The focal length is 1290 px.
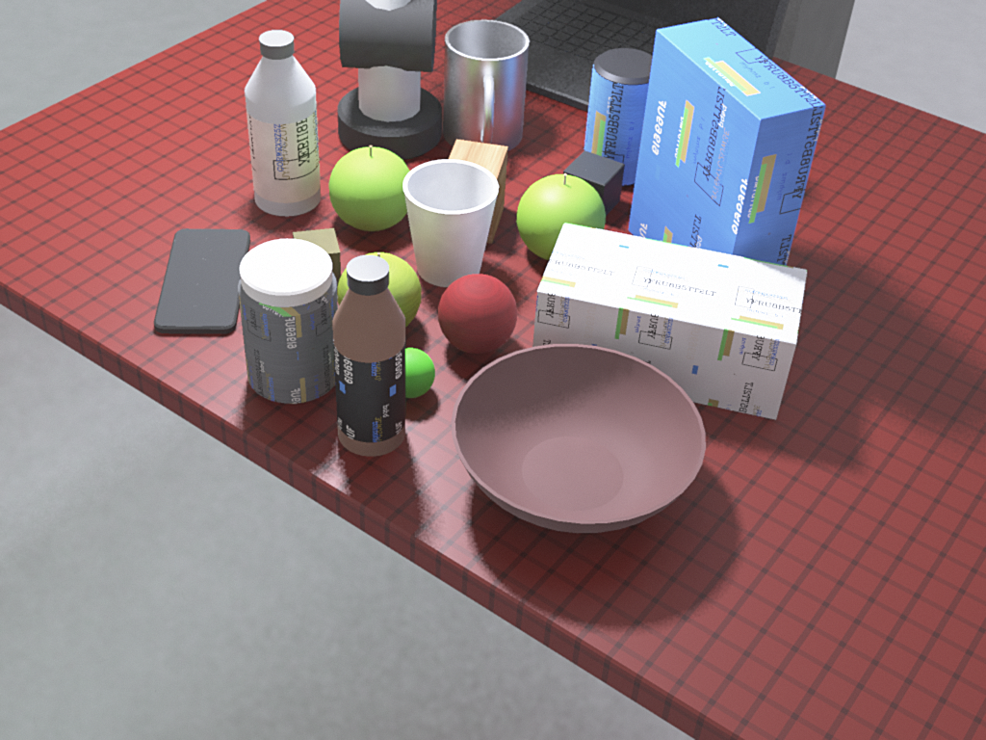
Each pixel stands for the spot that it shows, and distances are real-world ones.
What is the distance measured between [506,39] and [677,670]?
712mm

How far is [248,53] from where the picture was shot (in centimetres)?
146.0

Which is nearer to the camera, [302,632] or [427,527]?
[427,527]

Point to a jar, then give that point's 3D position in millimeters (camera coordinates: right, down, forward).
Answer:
(288, 320), at (-154, -37, 976)

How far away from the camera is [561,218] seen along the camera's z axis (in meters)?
1.145

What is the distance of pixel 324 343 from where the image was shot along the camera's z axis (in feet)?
3.313

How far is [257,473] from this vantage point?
219.7 centimetres

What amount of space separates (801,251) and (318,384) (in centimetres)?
49.0

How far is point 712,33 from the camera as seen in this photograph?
1.099m

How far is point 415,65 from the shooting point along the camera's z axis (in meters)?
1.252

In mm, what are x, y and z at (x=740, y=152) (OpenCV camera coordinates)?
(198, -173, 1033)

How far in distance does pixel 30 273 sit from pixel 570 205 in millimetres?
484

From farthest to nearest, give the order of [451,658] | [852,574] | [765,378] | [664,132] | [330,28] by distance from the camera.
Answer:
[451,658], [330,28], [664,132], [765,378], [852,574]

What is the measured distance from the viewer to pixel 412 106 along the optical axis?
130.1 centimetres

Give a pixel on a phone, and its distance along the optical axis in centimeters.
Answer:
[202, 281], 113.9 centimeters

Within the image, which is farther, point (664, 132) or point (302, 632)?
point (302, 632)

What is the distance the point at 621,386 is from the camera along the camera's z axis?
102.9 cm

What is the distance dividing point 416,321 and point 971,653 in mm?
518

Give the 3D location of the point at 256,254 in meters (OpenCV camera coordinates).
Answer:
(-0.182, -0.088, 0.995)
